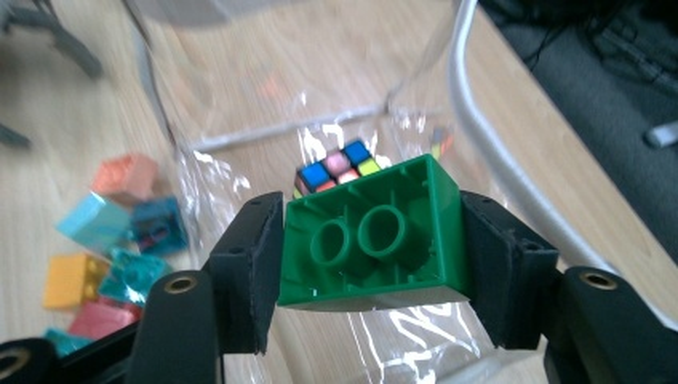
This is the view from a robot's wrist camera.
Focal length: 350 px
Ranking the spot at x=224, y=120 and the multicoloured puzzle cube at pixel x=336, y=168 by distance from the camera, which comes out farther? The spot at x=224, y=120.
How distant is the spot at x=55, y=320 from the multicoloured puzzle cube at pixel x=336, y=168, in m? 0.214 m.
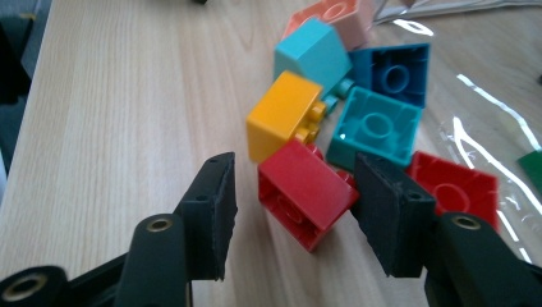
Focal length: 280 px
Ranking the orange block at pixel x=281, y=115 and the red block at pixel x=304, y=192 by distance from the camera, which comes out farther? The orange block.
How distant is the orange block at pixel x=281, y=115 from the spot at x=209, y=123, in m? 0.051 m.
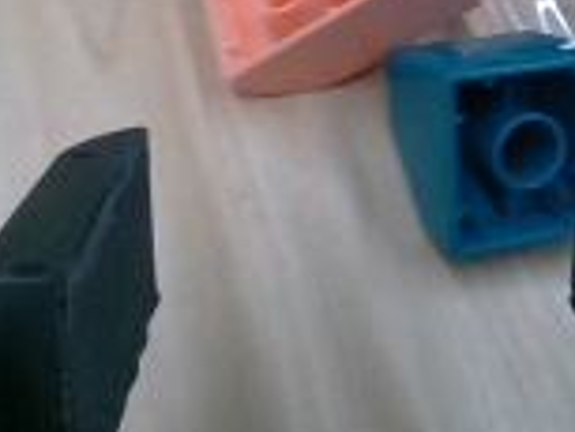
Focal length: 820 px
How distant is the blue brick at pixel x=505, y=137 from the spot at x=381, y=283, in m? 0.033 m.
